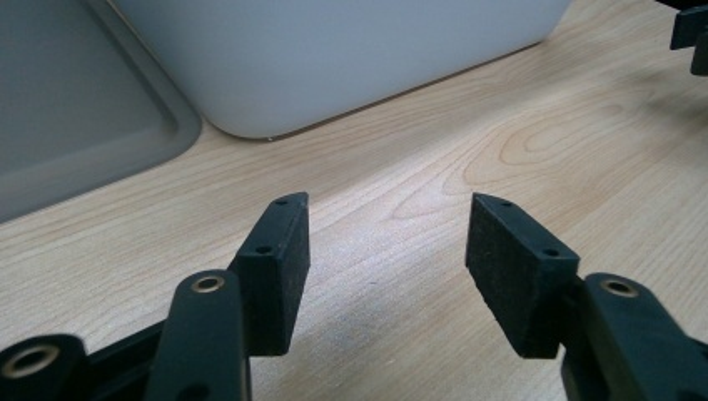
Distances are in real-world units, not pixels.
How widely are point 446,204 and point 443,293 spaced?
4.5cm

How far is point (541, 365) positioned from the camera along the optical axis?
120 millimetres

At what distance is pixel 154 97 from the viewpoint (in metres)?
0.183

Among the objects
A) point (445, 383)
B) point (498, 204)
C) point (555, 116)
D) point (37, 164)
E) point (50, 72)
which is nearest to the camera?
point (498, 204)

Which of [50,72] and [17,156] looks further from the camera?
[50,72]

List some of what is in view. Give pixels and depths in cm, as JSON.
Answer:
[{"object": "grey rimmed panel", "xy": [75, 109], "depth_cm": 17.0}]

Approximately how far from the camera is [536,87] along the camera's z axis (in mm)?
249

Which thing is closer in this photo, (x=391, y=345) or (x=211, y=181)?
(x=391, y=345)

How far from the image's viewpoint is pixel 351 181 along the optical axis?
0.550 ft

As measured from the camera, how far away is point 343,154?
0.179 metres

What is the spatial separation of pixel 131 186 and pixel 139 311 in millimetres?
58

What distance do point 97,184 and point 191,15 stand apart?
0.256ft

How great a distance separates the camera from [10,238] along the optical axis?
0.419 ft

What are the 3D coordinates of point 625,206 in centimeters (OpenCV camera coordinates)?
(13.7, 0.3, 18.1)

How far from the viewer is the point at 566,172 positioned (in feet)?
0.632

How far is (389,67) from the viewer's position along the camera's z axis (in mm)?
190

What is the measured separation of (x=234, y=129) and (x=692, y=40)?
286mm

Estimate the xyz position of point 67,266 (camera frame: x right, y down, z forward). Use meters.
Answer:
(-0.099, 0.023, 0.124)
